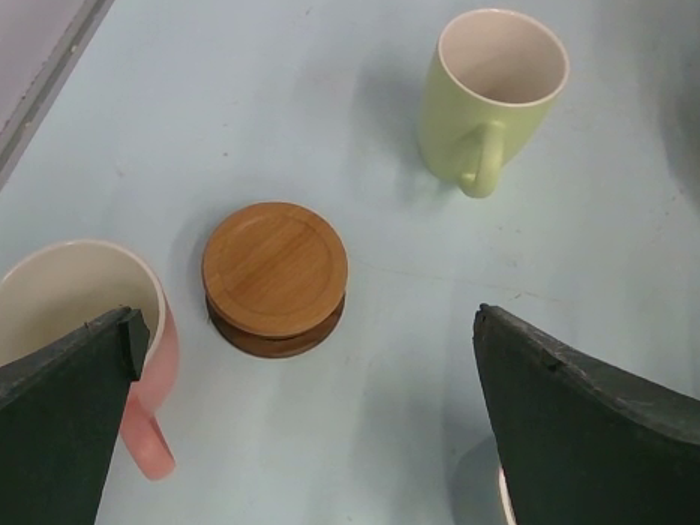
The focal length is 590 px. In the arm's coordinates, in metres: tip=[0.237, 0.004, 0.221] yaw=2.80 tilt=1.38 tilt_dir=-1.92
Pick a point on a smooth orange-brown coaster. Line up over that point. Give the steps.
Smooth orange-brown coaster: at (273, 258)
Going straight down, the gripper lands at: (294, 465)
Offset right in the picture ≈ -0.014 m
Offset up in the picture ≈ 0.116 m
Picture right, in the arm's axes = (cos(yaw), sin(yaw)) = (cos(2.80), sin(2.80)) = (-0.942, 0.335)
Picture up, in the arm's axes = (-sin(yaw), cos(yaw)) = (-0.335, -0.942)
Move = offset right · picture right + offset up · picture up = -0.014 · (-0.942, 0.335) + 0.116 · (-0.335, -0.942) = (-0.026, -0.114) m
Goal = tip + move = (0.237, 0.004) + (-0.026, -0.114) = (0.211, -0.110) m
Distance to move = √((-0.026)² + (-0.114)²) = 0.117 m
Already lined up (within 0.02 m)? 0.117 ≥ 0.02, so no
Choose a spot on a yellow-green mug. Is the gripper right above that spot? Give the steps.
Yellow-green mug: at (496, 77)
Going straight down, the gripper lands at: (294, 465)
Offset right in the picture ≈ 0.139 m
Offset up in the picture ≈ 0.247 m
Picture right, in the arm's axes = (cos(yaw), sin(yaw)) = (cos(2.80), sin(2.80)) = (-0.942, 0.335)
Picture up, in the arm's axes = (-sin(yaw), cos(yaw)) = (-0.335, -0.942)
Move = offset right · picture right + offset up · picture up = 0.139 · (-0.942, 0.335) + 0.247 · (-0.335, -0.942) = (-0.214, -0.186) m
Goal = tip + move = (0.237, 0.004) + (-0.214, -0.186) = (0.023, -0.182) m
Distance to move = √((-0.214)² + (-0.186)²) = 0.284 m
Lined up (within 0.02 m)? 0.284 ≥ 0.02, so no
